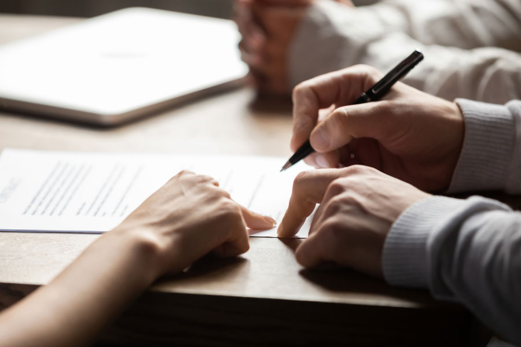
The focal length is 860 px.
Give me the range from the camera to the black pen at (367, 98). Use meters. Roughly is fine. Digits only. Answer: 0.62
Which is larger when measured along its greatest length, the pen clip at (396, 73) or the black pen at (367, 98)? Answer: black pen
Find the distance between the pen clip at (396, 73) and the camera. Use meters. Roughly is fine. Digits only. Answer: 0.62
